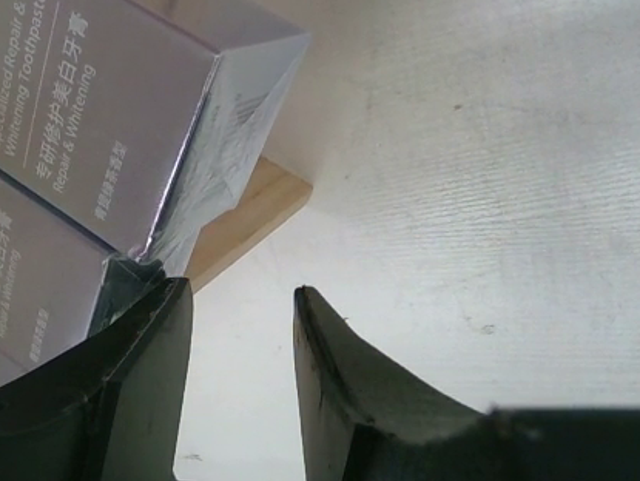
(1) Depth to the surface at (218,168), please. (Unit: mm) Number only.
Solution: 115
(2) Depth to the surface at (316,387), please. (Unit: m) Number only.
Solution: 0.095
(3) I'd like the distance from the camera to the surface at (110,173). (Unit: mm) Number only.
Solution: 105
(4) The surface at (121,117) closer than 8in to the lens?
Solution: Yes
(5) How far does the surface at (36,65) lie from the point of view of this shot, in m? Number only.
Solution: 0.102
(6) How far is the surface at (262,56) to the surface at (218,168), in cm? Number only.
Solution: 2.3
